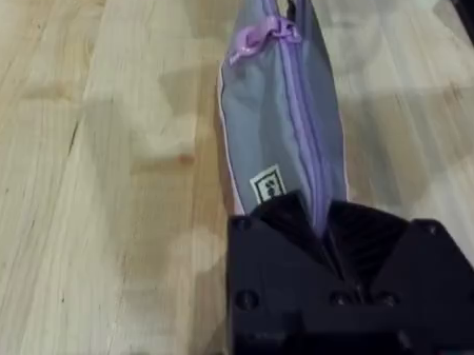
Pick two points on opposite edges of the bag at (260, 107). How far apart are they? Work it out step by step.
Actual size: about 7.2 cm
Endpoints: (220, 113), (336, 97)
Apparent size = sqrt((336 - 220)^2 + (113 - 97)^2) = 117 px
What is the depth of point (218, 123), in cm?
30.8
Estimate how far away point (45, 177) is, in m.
0.27
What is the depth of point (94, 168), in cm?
27.6
